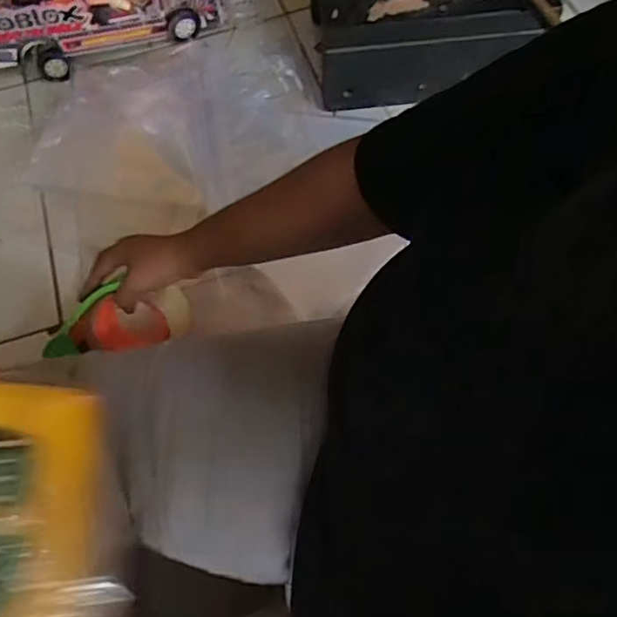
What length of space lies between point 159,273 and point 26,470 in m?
0.372

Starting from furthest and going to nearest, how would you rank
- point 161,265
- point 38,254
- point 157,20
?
point 157,20 → point 38,254 → point 161,265

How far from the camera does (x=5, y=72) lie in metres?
0.807

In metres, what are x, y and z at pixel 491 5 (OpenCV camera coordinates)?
(0.218, -0.360, 0.676)

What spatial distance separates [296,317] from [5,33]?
1.677 ft

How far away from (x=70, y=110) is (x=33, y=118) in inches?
1.98

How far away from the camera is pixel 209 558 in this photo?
457 mm

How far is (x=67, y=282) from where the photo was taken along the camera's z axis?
67.3cm

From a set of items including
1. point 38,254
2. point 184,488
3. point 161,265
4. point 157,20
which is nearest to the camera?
point 184,488

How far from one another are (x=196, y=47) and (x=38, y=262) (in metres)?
0.382

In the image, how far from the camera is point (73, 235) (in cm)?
69.4

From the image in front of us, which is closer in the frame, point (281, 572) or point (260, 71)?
point (281, 572)

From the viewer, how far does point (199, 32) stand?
816mm

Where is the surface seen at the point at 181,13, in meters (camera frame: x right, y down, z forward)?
(-0.177, -0.413, 0.779)

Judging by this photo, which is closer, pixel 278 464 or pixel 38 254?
pixel 278 464

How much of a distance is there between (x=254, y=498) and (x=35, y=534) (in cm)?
28.0

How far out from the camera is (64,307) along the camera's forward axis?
665 mm

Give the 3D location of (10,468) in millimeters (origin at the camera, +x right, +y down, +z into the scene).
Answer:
(-87, 46, 169)

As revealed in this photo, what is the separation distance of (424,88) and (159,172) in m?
0.364

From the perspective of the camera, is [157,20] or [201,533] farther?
[157,20]

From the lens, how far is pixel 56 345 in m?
0.580

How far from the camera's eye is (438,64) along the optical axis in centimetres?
71.7

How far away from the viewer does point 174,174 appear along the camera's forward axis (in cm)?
73.1
